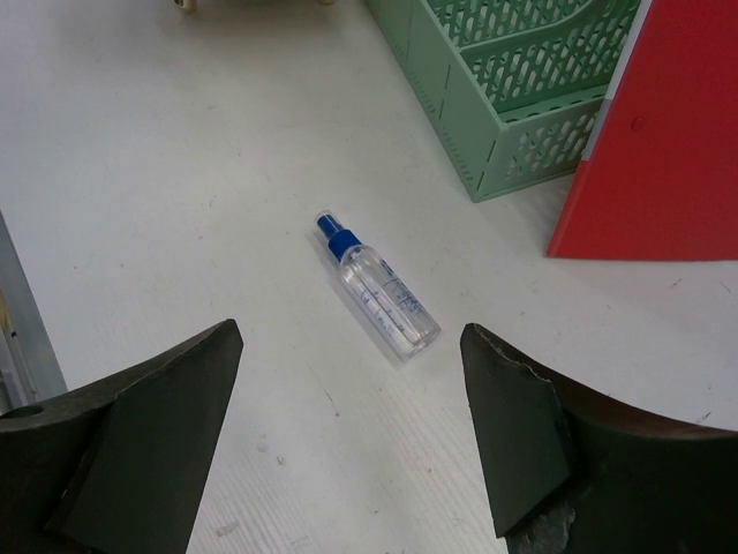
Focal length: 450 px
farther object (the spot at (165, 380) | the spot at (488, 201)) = The spot at (488, 201)
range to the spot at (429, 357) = 33.3 cm
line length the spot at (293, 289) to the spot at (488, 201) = 18.2 cm
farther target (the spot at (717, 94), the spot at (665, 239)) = The spot at (665, 239)
